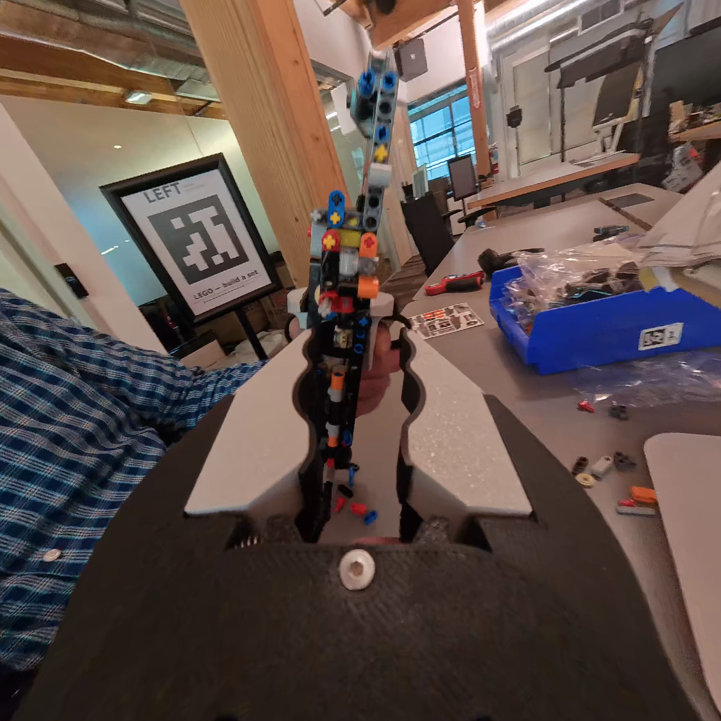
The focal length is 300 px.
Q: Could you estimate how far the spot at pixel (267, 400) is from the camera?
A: about 0.090 m
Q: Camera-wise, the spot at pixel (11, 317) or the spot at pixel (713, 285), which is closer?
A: the spot at pixel (713, 285)
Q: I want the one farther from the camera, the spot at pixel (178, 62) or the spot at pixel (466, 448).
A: the spot at pixel (178, 62)
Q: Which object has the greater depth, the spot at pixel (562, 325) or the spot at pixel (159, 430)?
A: the spot at pixel (159, 430)
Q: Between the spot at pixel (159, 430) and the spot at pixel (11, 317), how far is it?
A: about 0.203 m
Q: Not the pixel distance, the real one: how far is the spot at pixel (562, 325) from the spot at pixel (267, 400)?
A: about 0.398 m
